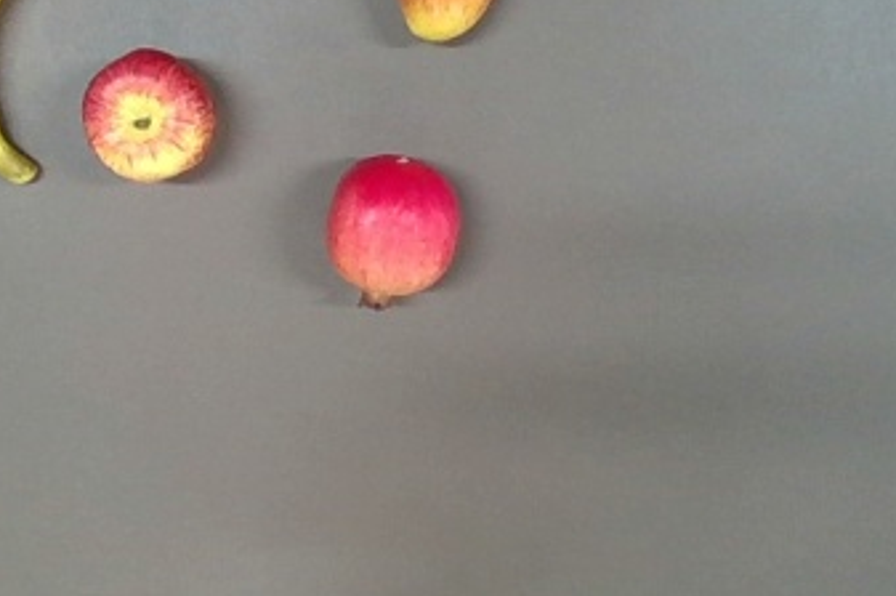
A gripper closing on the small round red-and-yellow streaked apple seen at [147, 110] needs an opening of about 7.1 centimetres.
